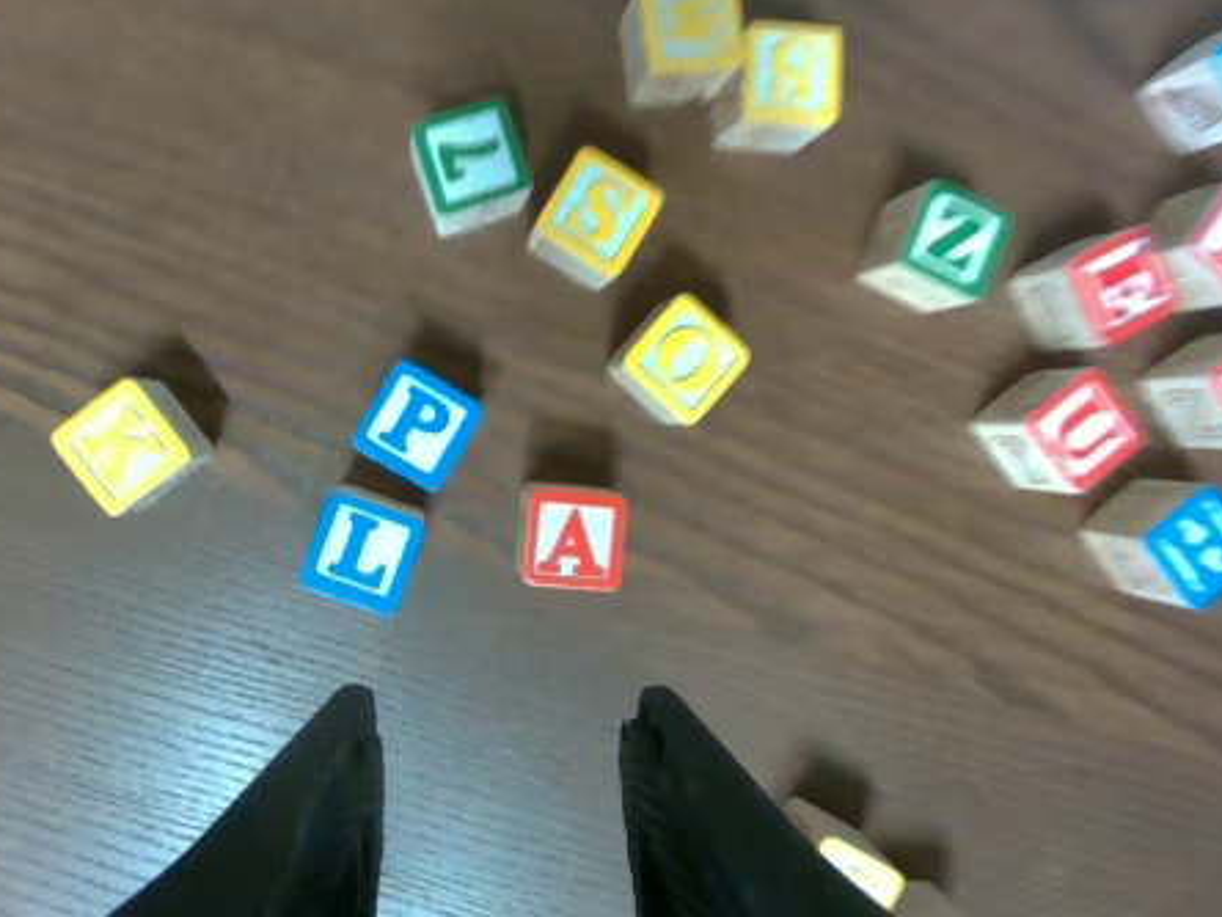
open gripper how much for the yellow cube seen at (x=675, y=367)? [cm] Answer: 3.1 centimetres
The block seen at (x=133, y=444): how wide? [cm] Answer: 3.6 centimetres
